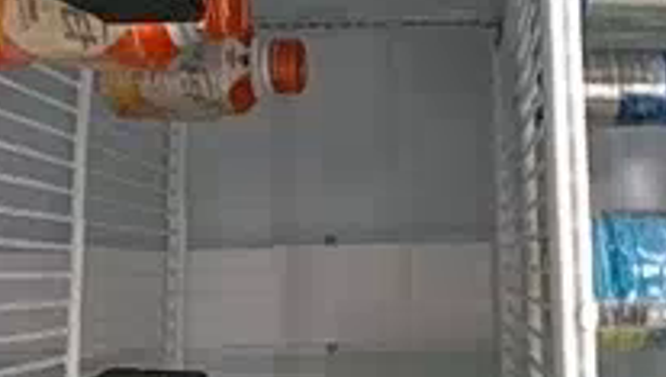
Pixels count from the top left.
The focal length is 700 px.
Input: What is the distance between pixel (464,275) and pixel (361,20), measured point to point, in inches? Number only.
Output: 9.2
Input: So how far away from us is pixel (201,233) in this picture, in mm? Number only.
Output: 640
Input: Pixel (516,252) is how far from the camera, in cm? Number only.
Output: 54.2
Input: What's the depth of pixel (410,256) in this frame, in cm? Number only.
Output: 59.4
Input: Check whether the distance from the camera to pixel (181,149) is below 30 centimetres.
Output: No
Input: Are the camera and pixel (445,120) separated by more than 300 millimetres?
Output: Yes
